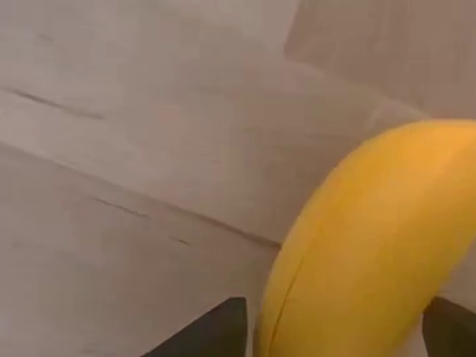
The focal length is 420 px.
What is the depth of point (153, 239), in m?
0.118
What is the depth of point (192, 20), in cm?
10.7
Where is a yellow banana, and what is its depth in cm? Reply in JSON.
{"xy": [387, 226], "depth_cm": 9.2}
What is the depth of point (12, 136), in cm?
11.2
